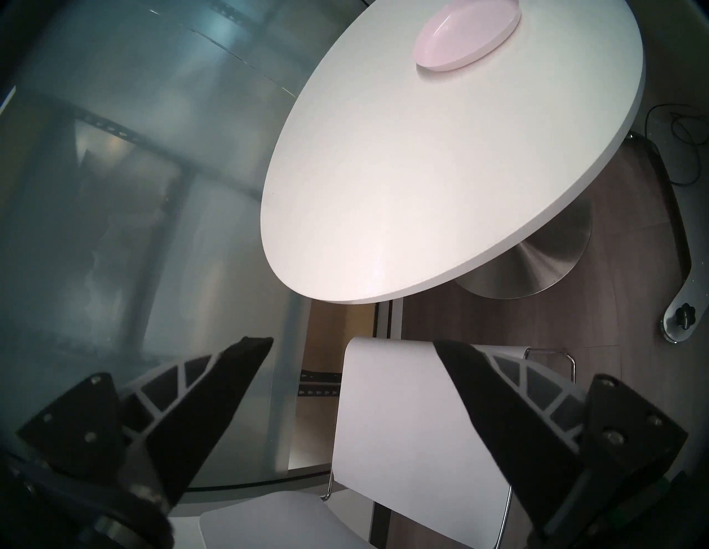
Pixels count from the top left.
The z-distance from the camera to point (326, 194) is 0.490 meters.
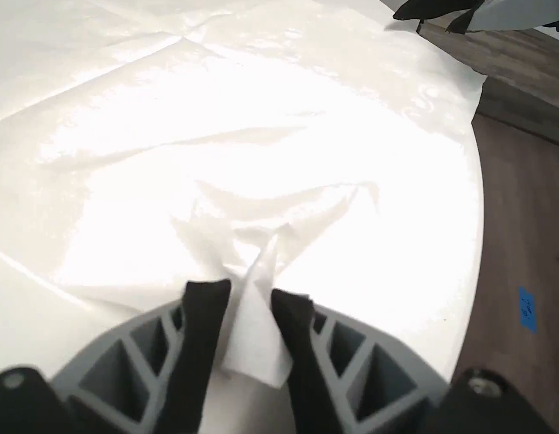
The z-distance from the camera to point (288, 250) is 0.142 meters.
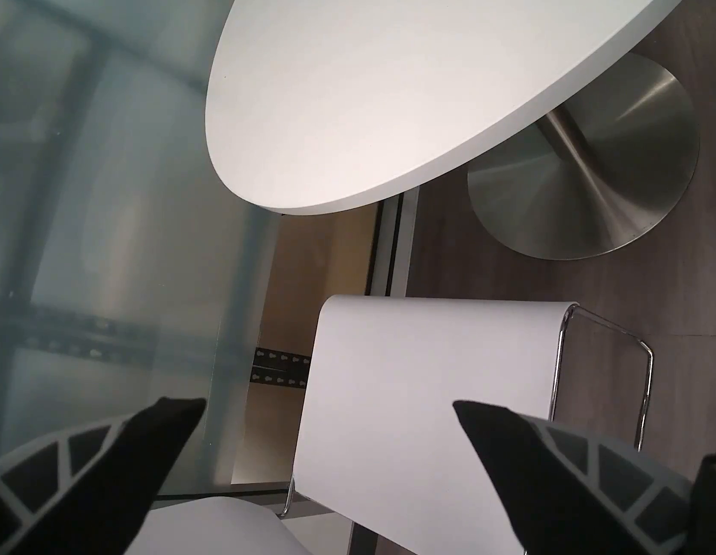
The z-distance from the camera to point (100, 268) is 0.738 meters.
